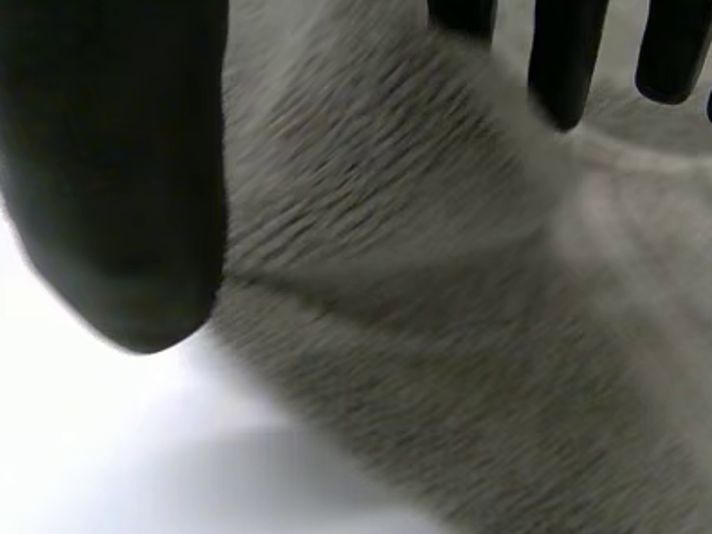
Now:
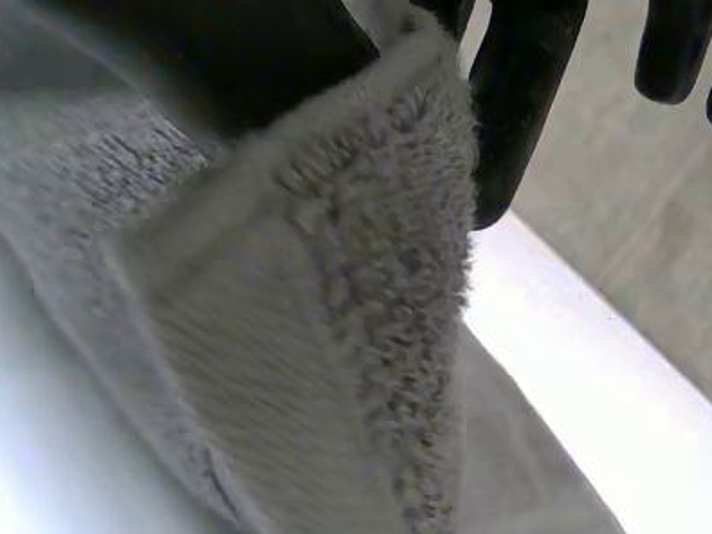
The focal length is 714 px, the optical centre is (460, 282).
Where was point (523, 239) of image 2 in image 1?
out of view
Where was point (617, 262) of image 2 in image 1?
out of view
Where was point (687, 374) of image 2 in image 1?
out of view
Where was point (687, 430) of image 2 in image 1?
out of view
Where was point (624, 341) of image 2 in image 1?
out of view
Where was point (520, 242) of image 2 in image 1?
out of view
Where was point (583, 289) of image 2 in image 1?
out of view
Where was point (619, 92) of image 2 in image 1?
out of view
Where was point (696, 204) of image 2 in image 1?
out of view
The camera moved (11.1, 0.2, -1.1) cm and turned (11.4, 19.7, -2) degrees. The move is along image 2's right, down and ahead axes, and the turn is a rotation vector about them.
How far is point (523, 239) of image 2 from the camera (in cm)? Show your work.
Same point in image 1: out of view, so can't triangulate
Depth by eye ≈ 75.7 cm
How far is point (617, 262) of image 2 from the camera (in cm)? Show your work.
Same point in image 1: out of view, so can't triangulate
Depth by eye ≈ 73.3 cm
